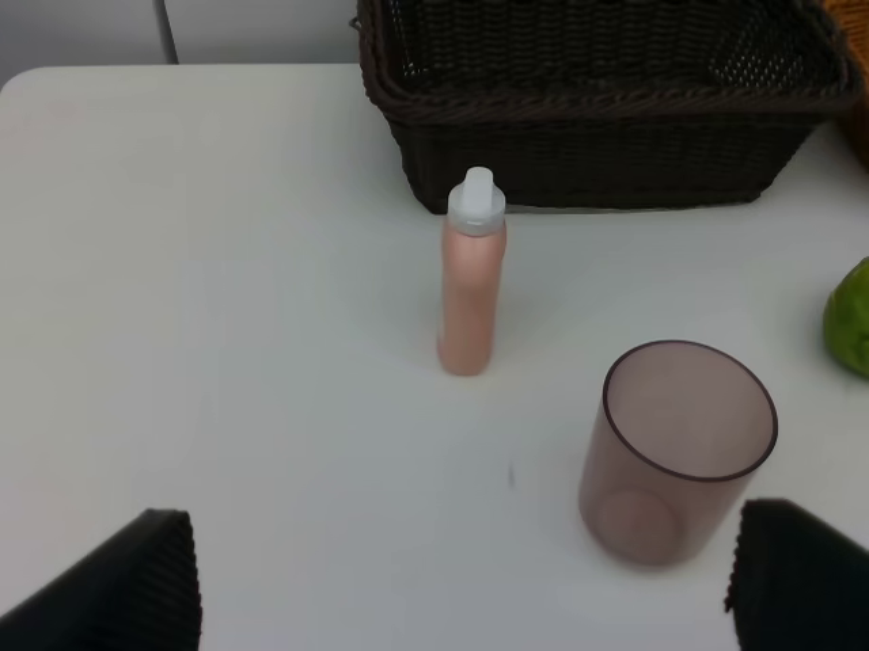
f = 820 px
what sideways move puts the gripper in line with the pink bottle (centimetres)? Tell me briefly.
Should be 1.4 cm to the right.

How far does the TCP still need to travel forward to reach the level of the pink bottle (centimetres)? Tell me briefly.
About 29.1 cm, forward only.

